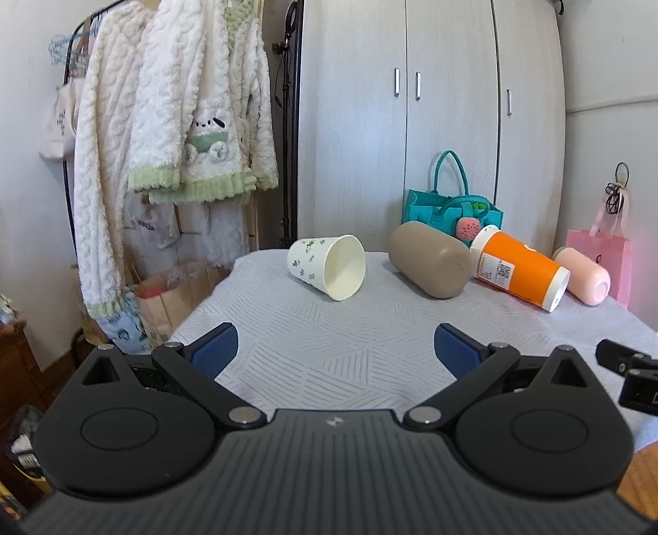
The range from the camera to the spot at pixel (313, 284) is 13.6 inches.
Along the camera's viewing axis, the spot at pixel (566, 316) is 11.8 inches out.
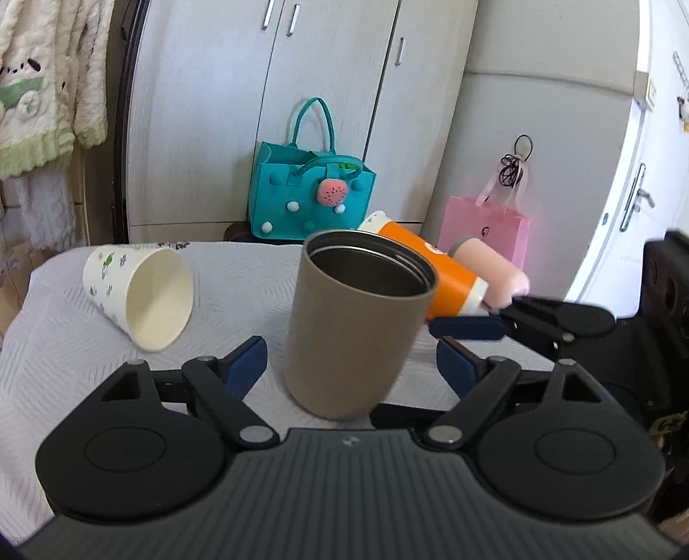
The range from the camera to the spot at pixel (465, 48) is 36.0 inches.
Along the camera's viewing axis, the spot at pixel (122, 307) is 6.4 inches out.
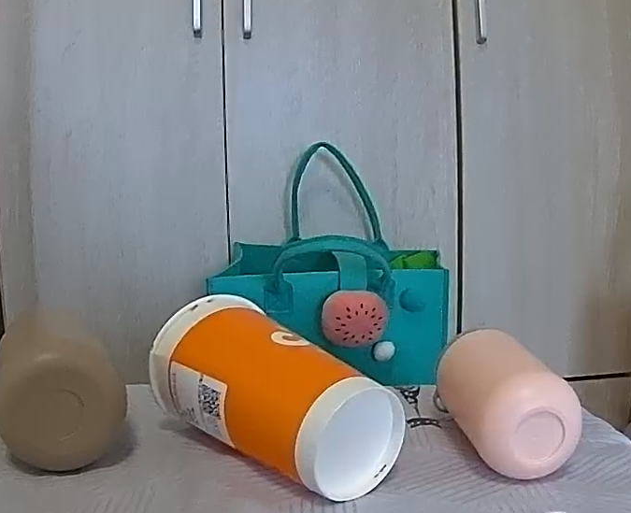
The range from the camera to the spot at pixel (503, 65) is 40.6 inches.
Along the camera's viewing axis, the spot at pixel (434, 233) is 40.9 inches out.
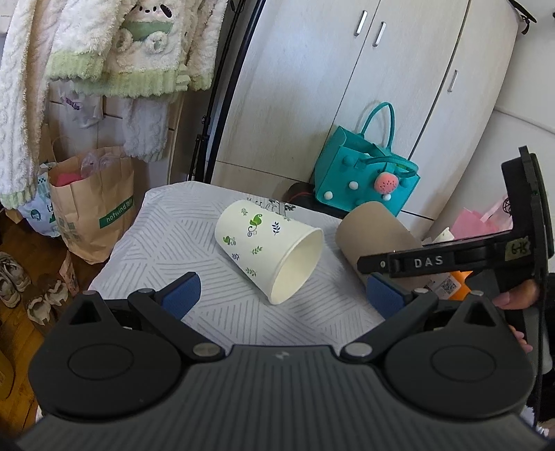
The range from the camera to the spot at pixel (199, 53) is 22.8 inches.
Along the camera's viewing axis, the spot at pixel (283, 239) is 7.5 inches out.
